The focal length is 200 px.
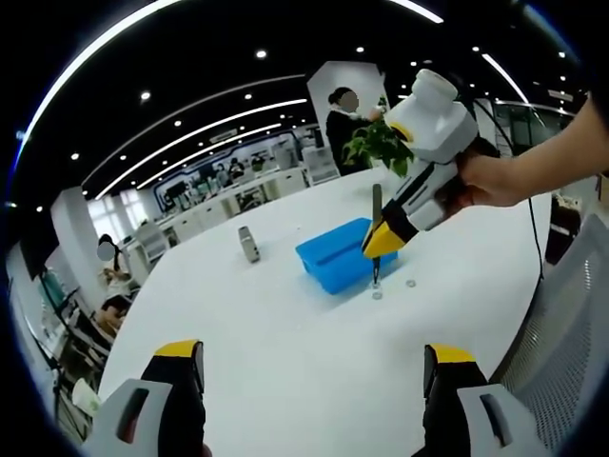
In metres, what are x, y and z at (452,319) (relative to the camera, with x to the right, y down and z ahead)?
(0.178, 0.093, 0.205)

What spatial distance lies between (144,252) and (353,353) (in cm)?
316.8

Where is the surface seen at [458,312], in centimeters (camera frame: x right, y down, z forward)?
(19.1, 8.7, 21.0)

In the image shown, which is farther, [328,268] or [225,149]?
[225,149]

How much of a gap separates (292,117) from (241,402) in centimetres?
617.4

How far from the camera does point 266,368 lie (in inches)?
8.74

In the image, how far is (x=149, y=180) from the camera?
436.3cm

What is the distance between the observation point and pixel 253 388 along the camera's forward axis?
196mm

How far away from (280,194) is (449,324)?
108.20 inches

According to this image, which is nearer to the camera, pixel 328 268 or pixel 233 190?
pixel 328 268

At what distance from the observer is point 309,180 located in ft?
9.26

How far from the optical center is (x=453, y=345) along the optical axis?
175 millimetres

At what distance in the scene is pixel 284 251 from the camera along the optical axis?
507 millimetres

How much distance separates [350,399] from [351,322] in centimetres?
11.2

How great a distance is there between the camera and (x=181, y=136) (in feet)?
11.24

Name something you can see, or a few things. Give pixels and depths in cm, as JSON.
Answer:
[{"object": "washer", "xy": [378, 296], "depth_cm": 28.8}, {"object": "tweezers", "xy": [377, 201], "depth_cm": 19.2}]

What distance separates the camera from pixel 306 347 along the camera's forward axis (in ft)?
0.79

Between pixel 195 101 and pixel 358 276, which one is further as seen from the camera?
pixel 195 101
